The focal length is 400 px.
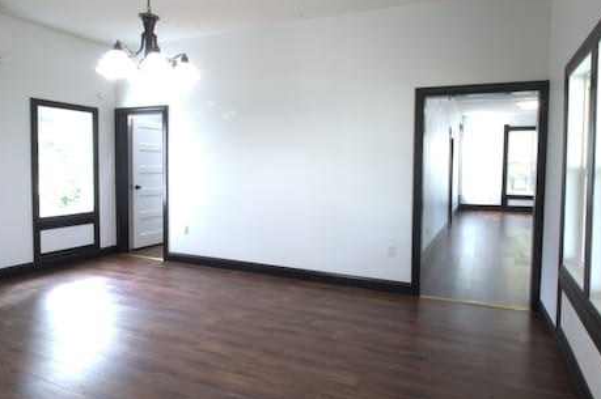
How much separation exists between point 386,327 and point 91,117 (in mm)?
4883

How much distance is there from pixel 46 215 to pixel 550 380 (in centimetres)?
567

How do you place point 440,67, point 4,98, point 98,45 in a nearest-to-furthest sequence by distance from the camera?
point 440,67
point 4,98
point 98,45

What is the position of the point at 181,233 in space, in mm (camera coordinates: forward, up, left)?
(5666, -463, 1613)

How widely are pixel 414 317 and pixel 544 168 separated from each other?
1.83 m

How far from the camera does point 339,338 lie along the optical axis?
322 cm

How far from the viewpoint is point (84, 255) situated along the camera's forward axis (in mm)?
5801

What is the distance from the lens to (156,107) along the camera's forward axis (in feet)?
18.8

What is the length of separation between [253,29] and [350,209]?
250cm

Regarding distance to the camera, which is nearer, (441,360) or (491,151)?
(441,360)

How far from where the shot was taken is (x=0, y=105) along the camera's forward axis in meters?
4.74

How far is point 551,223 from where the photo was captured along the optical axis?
130 inches

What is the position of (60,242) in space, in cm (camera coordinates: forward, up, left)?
(552, -56, 311)

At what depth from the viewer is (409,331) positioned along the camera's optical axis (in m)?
3.32

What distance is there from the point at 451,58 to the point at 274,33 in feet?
6.84

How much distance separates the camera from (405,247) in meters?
4.24

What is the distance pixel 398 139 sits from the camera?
13.7 feet

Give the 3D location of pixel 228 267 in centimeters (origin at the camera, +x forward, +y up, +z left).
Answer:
(531, -88, 91)

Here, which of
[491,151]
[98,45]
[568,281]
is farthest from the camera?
[491,151]

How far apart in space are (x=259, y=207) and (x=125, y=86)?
2820 millimetres

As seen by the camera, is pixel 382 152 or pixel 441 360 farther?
pixel 382 152

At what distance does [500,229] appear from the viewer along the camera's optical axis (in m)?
8.36
